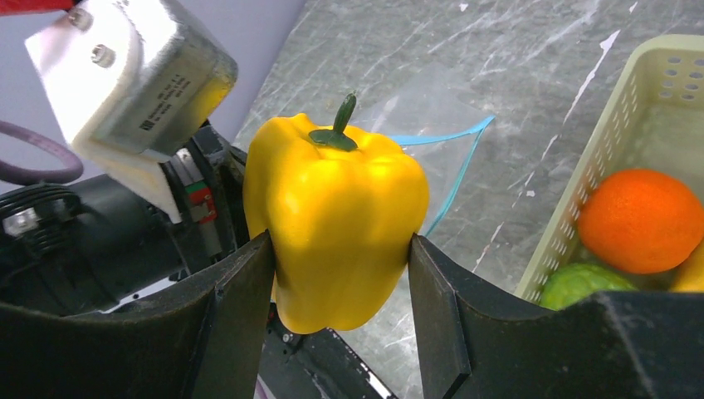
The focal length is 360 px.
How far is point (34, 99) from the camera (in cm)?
48.0
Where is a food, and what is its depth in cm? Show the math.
Location: (641, 216)
Opposite edges: (609, 263), (677, 180)
Apparent size = sqrt((677 - 609)^2 + (263 - 180)^2) = 107 px
Real size: about 7.2 cm
Distance = focal length * real size / apparent size = 360 * 7.2 / 107 = 24.2 cm
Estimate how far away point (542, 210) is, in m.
0.34
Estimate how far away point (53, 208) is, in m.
0.14
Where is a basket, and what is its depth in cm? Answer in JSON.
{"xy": [648, 130], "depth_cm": 31.0}
